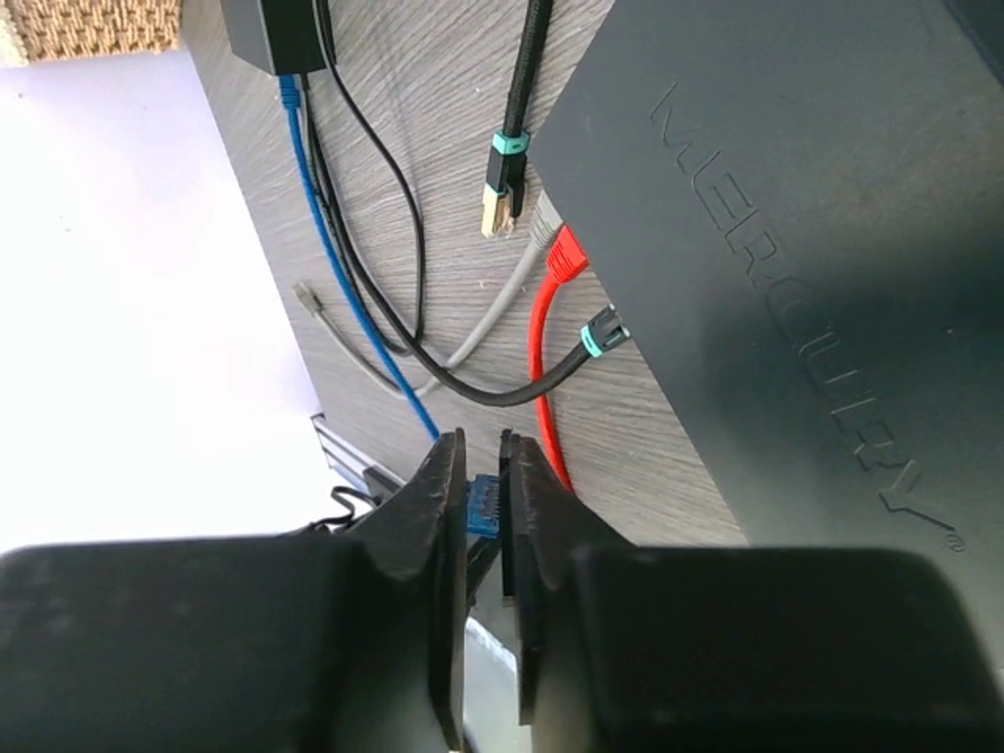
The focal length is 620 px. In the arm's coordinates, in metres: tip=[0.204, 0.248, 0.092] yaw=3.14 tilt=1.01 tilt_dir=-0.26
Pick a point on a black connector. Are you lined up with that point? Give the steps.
Black connector: at (273, 35)
Spot straight below the gripper: (650, 379)
Gap right in the image ≈ -0.255 m
Gap up in the image ≈ 0.056 m
Image right, in the arm's axes = (cos(yaw), sin(yaw)) = (cos(3.14), sin(3.14)) = (-1.000, 0.002)
Image up, in the arm's axes = (-sin(yaw), cos(yaw)) = (-0.002, -1.000)
Move = gap right × image right + gap up × image up = -0.255 × (-1.000, 0.002) + 0.056 × (-0.002, -1.000) = (0.255, -0.057) m
Goal = tip + move = (0.204, 0.248) + (0.255, -0.057) = (0.459, 0.191) m
Length of the move = √(0.255² + (-0.057)²) = 0.261 m
Lined up (within 0.02 m)? 0.261 ≥ 0.02, so no
